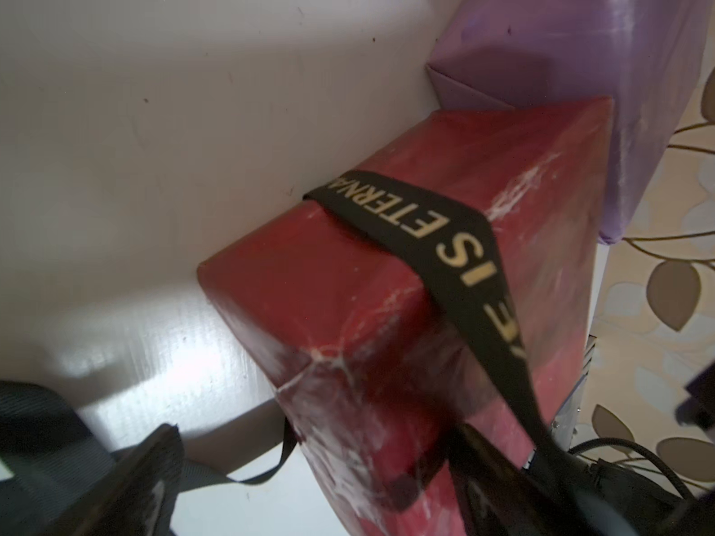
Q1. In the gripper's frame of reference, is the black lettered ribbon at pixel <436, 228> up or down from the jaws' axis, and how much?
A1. 61 millimeters up

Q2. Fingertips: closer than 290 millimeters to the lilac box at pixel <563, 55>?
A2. yes

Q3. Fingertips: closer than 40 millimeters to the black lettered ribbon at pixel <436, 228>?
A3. no

